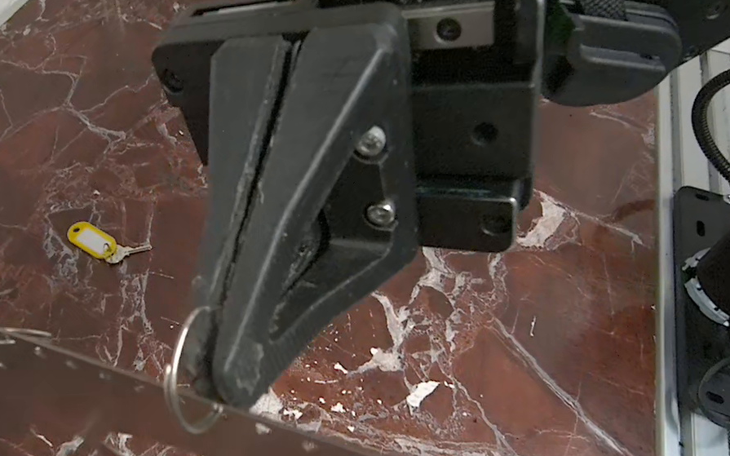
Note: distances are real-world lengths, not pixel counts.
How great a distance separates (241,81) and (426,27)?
0.155ft

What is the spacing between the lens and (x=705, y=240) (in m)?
0.525

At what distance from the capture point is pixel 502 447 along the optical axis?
1.319ft

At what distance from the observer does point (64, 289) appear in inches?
15.88

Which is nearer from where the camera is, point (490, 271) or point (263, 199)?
point (263, 199)

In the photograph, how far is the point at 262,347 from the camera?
112 millimetres

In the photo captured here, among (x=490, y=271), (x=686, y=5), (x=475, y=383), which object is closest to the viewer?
(x=686, y=5)

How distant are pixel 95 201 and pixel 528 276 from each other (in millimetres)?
375

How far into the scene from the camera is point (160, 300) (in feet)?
1.357

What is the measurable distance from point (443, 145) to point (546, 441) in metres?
0.314

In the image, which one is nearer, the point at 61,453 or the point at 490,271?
the point at 61,453

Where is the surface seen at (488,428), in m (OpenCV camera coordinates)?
(0.080, 0.129, 0.407)

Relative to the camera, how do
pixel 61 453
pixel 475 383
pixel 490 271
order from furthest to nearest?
pixel 490 271 → pixel 475 383 → pixel 61 453

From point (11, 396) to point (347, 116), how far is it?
1.196 ft

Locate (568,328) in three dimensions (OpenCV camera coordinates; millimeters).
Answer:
(147, 72, 465)

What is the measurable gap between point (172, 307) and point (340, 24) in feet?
1.088

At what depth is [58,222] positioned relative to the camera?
1.436ft

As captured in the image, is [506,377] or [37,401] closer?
[37,401]

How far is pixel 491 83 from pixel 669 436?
1.219 ft

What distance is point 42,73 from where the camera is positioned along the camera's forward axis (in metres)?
0.538

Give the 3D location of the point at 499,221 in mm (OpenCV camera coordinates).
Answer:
(34, -2, 163)

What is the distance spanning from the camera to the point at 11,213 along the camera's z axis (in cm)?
43.3

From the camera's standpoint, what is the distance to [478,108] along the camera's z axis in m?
0.147
